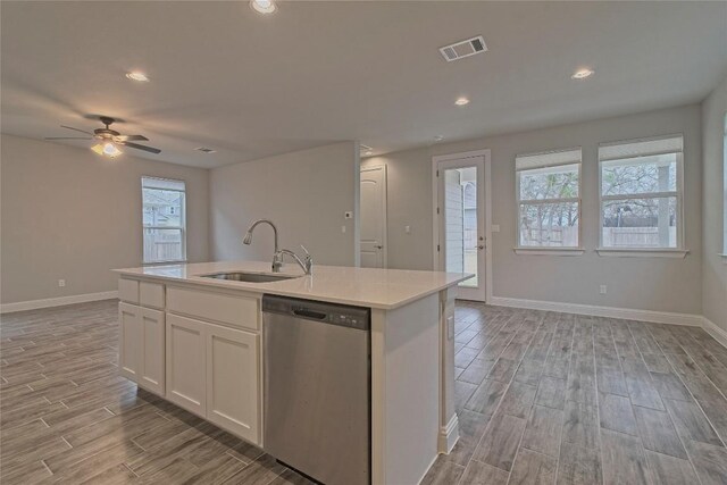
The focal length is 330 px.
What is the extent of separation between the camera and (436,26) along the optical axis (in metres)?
2.34

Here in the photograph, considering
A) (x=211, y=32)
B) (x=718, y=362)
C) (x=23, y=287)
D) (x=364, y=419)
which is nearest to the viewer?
(x=364, y=419)

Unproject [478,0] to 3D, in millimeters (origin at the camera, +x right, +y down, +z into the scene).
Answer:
(725, -1522, 2086)

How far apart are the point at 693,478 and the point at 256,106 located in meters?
4.44

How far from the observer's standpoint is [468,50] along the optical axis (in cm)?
265

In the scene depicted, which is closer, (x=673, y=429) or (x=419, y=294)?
(x=419, y=294)

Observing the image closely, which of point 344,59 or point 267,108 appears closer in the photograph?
point 344,59

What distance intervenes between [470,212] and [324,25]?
3.85 m

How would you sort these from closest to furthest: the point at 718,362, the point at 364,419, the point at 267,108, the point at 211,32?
the point at 364,419 < the point at 211,32 < the point at 718,362 < the point at 267,108

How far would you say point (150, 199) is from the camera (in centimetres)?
656

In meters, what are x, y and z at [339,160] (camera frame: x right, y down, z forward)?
(-0.40, -1.33, 5.39)

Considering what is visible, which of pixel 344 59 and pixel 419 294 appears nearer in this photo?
pixel 419 294

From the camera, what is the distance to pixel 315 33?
242 centimetres

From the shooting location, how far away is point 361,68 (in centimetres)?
294

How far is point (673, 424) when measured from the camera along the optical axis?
1.95m

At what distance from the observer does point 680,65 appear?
296 cm

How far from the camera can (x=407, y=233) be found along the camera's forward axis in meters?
5.92

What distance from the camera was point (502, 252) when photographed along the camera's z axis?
16.7ft

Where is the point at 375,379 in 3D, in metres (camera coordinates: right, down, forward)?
(0.05, 0.52, 1.26)

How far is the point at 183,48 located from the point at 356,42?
135cm

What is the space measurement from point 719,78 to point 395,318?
14.0ft

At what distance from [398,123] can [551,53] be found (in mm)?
2030

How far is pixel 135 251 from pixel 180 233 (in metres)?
0.95
